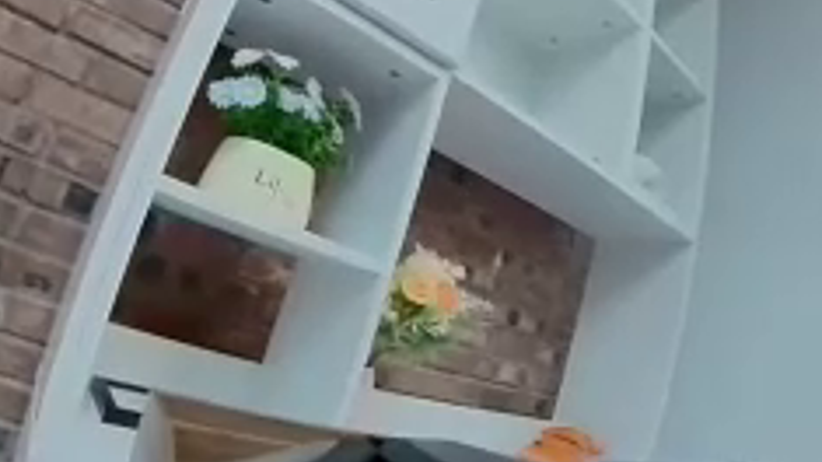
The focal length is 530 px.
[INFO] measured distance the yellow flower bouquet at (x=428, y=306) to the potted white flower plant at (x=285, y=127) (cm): 27.7
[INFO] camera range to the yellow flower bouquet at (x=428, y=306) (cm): 63.7
